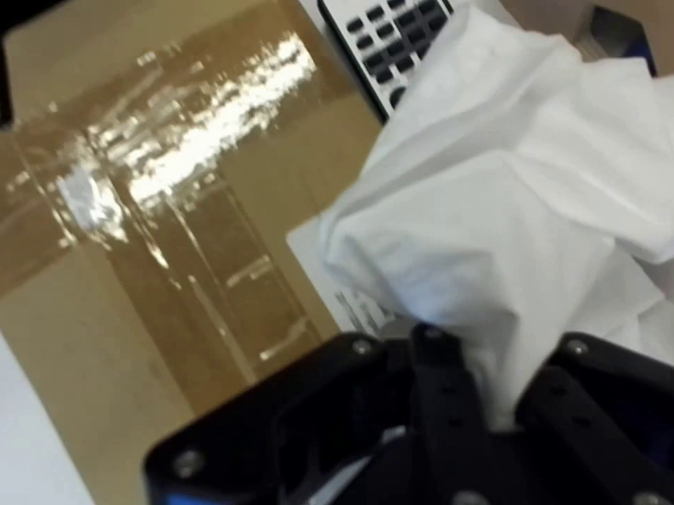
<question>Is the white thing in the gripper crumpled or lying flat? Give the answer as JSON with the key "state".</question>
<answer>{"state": "crumpled"}</answer>
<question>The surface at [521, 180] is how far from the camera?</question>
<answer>12.5 cm</answer>
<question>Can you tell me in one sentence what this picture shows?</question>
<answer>A black robotic gripper holds a crumpled white cloth or tissue above a taped brown cardboard box, with part of a keypad with dark buttons visible near the top.</answer>
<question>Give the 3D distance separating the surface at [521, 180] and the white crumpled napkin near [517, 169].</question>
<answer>0.3 cm</answer>
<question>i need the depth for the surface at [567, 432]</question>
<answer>8.6 cm</answer>
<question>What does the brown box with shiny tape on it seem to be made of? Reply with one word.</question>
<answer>Cardboard</answer>
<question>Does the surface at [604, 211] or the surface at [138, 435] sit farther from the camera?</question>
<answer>the surface at [138, 435]</answer>
